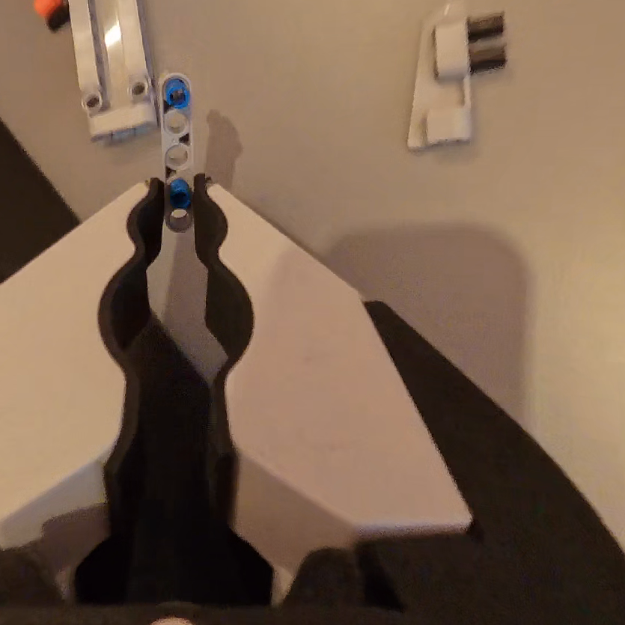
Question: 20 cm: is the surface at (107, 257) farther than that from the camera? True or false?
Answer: false

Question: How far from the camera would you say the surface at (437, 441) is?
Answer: 8.0 cm

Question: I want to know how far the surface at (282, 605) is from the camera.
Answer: 6.1 cm

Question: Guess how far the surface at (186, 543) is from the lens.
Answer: 16.2 cm

